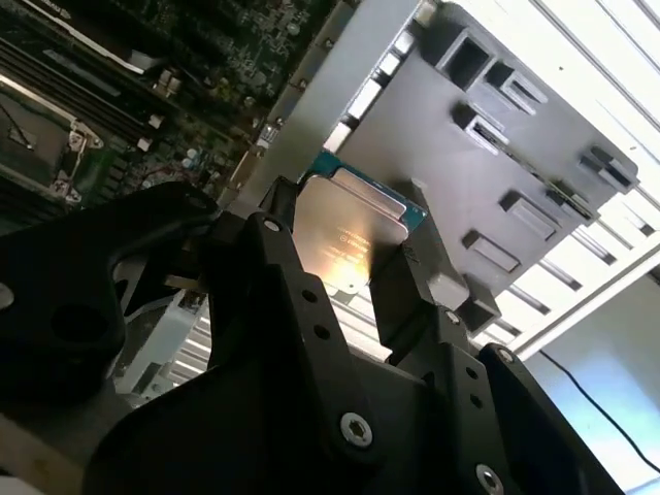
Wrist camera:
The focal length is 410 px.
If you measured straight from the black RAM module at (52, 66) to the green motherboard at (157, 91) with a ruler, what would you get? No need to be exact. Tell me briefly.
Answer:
Looks like 0.12 meters.
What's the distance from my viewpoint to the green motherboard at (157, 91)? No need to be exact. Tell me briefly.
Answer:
I'd estimate 0.22 meters.
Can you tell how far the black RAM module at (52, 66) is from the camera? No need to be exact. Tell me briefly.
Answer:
Estimated at 0.28 meters.
